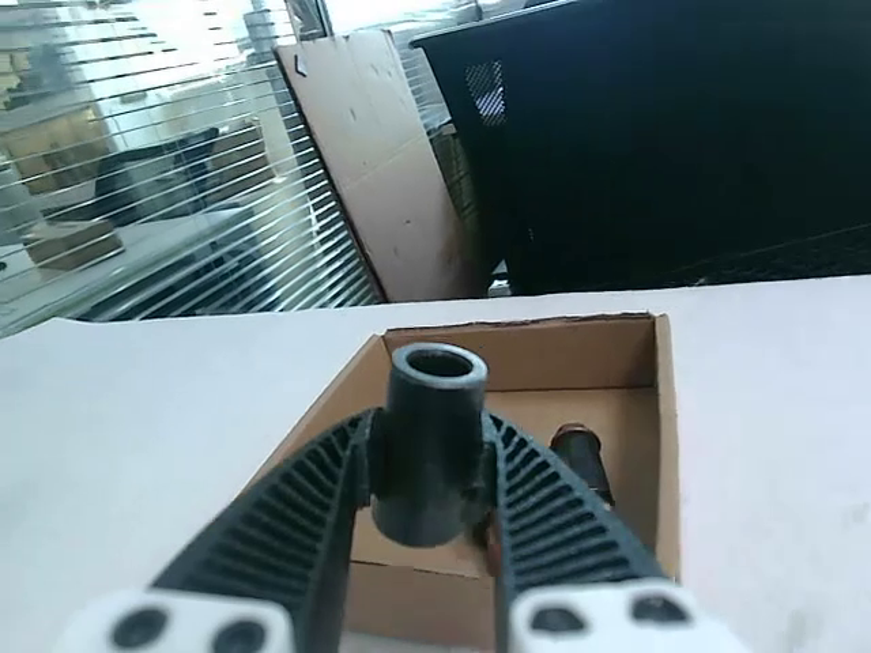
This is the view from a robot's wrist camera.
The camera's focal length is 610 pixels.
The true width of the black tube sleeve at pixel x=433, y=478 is 2.0 cm.
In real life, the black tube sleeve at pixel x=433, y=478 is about 4.2 cm long.
